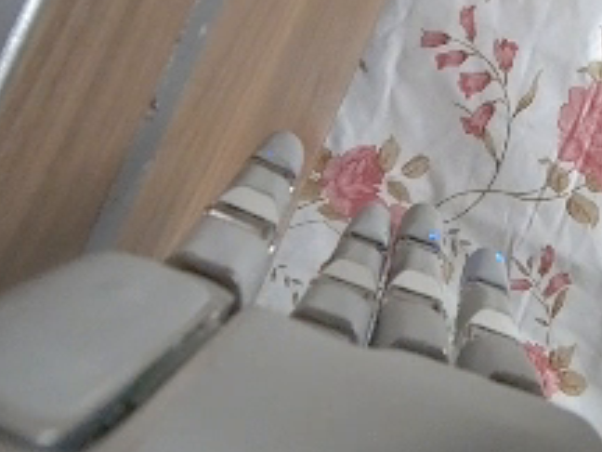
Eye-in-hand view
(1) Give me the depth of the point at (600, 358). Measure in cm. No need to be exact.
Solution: 47
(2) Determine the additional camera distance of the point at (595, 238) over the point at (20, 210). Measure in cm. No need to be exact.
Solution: 28
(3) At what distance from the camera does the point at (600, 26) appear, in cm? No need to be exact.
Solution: 46
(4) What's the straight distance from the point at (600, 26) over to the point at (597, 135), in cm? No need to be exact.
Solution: 8
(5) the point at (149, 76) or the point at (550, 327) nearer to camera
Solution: point at (149, 76)
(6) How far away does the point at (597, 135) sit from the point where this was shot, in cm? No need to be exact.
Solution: 46
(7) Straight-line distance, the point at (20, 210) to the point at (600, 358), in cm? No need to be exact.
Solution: 43
